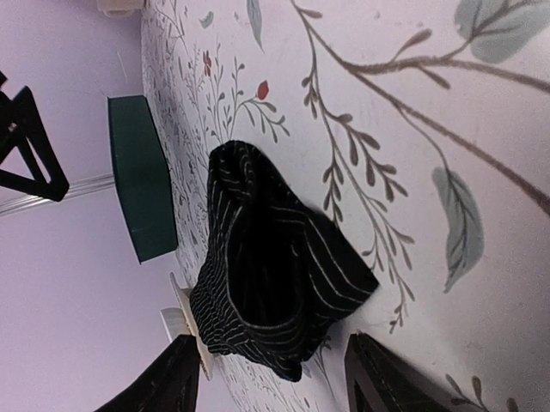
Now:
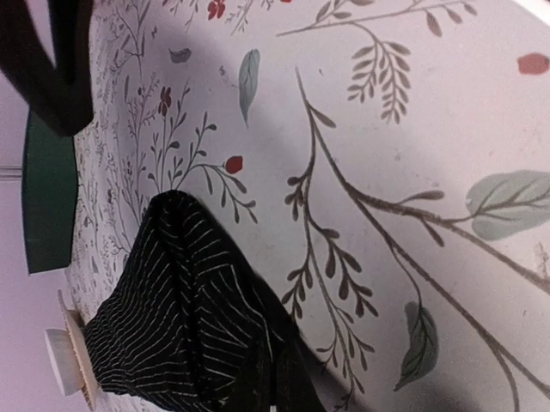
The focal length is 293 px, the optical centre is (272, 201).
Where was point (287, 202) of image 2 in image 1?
[306, 103]
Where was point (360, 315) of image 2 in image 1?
[391, 199]
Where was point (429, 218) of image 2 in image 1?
[425, 62]
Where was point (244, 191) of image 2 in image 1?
[275, 110]
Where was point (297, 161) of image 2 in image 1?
[304, 62]
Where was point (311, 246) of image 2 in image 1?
[333, 139]
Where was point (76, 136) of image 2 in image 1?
[158, 129]
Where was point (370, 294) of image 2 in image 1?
[395, 171]
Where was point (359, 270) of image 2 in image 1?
[378, 147]
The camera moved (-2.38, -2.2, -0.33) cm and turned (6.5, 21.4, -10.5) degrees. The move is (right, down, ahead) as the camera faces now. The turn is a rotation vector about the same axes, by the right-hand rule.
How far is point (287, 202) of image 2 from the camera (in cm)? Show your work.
Match in image 1: (306, 103)
Lens distortion: small
With the camera's turn undone = (306, 103) rotated by (-6.5, -21.4, 10.5) degrees = (210, 135)
Shift in x = 210 - 287 = -77 px
Pixels from centre = 210 - 272 = -62 px
Depth = (focal length × move right - pixels from centre × move ahead) / shift = (293 × (-2.38) - (-62) × (-0.33)) / (-77) = (-697.34 - 20.46) / (-77) = -717.8 / (-77) = 9.3 cm
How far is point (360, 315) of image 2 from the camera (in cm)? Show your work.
Match in image 1: (391, 199)
Lens distortion: too large to triangulate
Estimated depth ≈ 7.8 cm
